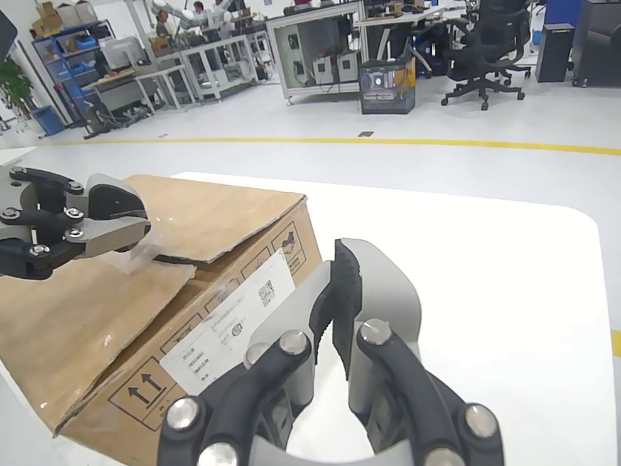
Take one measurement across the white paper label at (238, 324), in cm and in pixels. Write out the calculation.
Real span ≈ 12.7 cm
Edges: (177, 382), (291, 275)
Span in pixels = √((291 − 177)² + (382 − 275)²) = 156 px
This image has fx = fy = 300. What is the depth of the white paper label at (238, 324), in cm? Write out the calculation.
Depth = focal length × real span / span in pixels = 300 × 12.7 / 156 = 24.4 cm
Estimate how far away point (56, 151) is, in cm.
401.8
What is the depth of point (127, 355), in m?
0.184
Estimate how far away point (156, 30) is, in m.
4.410
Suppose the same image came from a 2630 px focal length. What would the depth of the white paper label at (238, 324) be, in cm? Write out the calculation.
Depth = focal length × real span / span in pixels = 2630 × 12.7 / 156 = 214.1 cm
